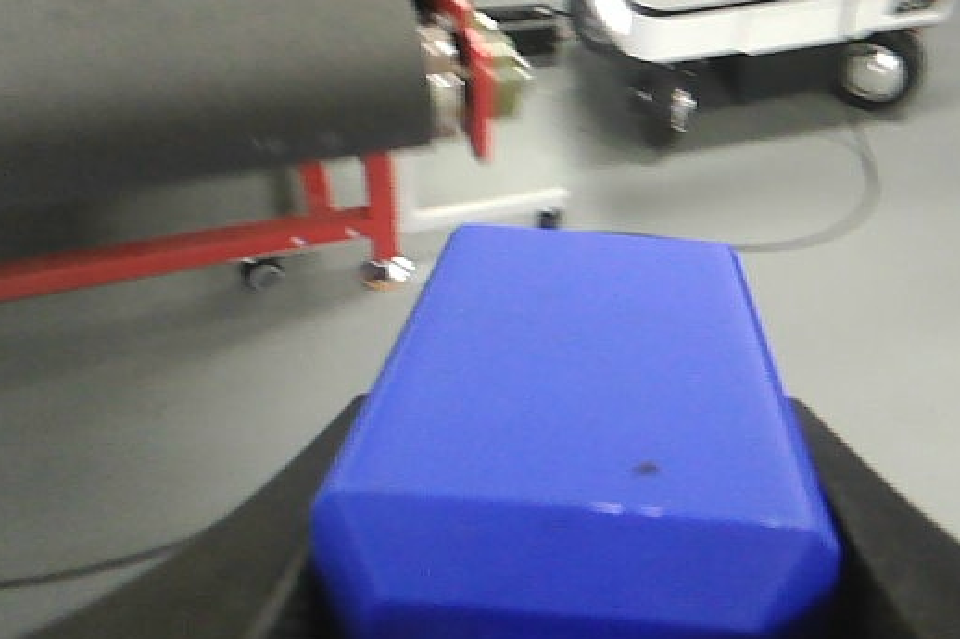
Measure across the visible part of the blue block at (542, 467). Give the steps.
Real span ≈ 4.7 cm
Edge pixels: (332, 467), (814, 467)
Span in the image = 814 - 332 = 482 px
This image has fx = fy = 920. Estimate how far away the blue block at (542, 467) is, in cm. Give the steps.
Depth = focal length * real span / span in the image = 920 * 4.7 / 482 = 9.0 cm
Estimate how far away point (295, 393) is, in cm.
136.9
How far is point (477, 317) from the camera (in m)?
0.113
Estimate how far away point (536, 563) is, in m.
0.082
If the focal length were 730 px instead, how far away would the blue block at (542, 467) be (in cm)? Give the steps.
Depth = focal length * real span / span in the image = 730 * 4.7 / 482 = 7.1 cm
